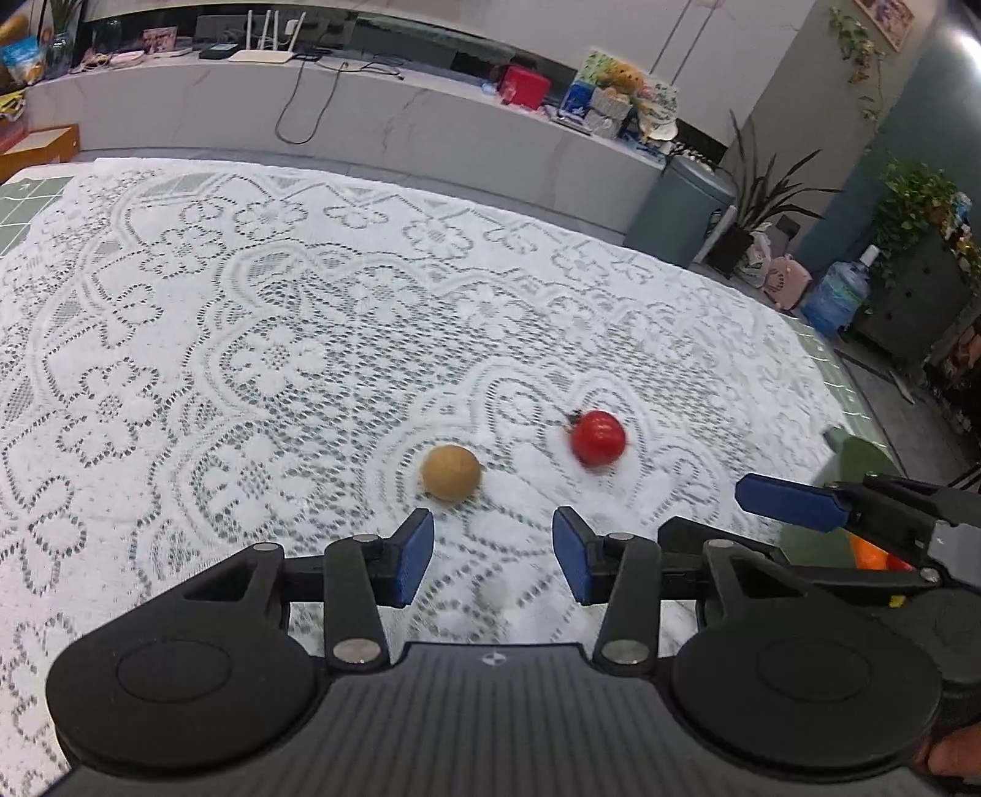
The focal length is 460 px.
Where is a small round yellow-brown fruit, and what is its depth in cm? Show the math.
Position in the image: (451, 471)
Endpoints: (425, 460), (477, 486)
Span in pixels = sqrt((477 - 425)**2 + (486 - 460)**2) = 58 px
Physical span ~ 2.7 cm
Depth = focal length * physical span / span in pixels = 460 * 2.7 / 58 = 21.4 cm
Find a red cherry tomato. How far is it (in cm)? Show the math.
Position in the image: (598, 438)
Endpoints: (592, 411), (603, 465)
Span in pixels = sqrt((603 - 592)**2 + (465 - 411)**2) = 55 px
Physical span ~ 3.1 cm
Depth = focal length * physical span / span in pixels = 460 * 3.1 / 55 = 25.9 cm
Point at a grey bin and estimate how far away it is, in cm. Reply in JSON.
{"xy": [669, 228], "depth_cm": 136.4}
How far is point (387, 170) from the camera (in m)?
1.301
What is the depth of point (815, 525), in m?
0.150
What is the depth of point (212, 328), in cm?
22.8
